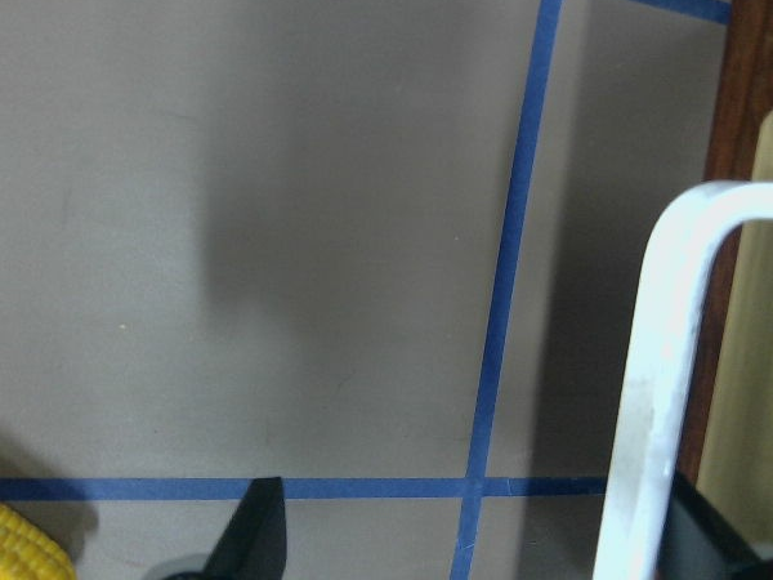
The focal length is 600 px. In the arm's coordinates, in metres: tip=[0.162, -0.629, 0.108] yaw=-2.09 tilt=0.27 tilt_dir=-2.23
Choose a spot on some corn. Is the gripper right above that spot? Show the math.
Corn: at (30, 554)
Spot straight below the gripper: (377, 364)
Error right in the picture ≈ -0.136 m
Error up in the picture ≈ -0.051 m
Picture right, in the arm's axes = (cos(yaw), sin(yaw)) = (cos(-2.09), sin(-2.09)) = (-0.496, -0.868)
Picture up, in the arm's axes = (-sin(yaw), cos(yaw)) = (0.868, -0.496)
Move = error right × picture right + error up × picture up = -0.136 × (-0.496, -0.868) + (-0.051) × (0.868, -0.496) = (0.023, 0.143) m
Goal = tip + move = (0.162, -0.629) + (0.023, 0.143) = (0.185, -0.486) m
Distance to move = √(0.023² + 0.143²) = 0.145 m
Lined up (within 0.02 m)? 0.145 ≥ 0.02, so no
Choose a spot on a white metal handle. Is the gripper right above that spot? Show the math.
White metal handle: at (688, 235)
Spot straight below the gripper: (377, 364)
Error right in the picture ≈ 0.050 m
Error up in the picture ≈ 0.067 m
Picture right, in the arm's axes = (cos(yaw), sin(yaw)) = (cos(-2.09), sin(-2.09)) = (-0.496, -0.868)
Picture up, in the arm's axes = (-sin(yaw), cos(yaw)) = (0.868, -0.496)
Move = error right × picture right + error up × picture up = 0.050 × (-0.496, -0.868) + 0.067 × (0.868, -0.496) = (0.033, -0.077) m
Goal = tip + move = (0.162, -0.629) + (0.033, -0.077) = (0.195, -0.706) m
Distance to move = √(0.033² + (-0.077)²) = 0.084 m
Lined up (within 0.02 m)? 0.084 ≥ 0.02, so no
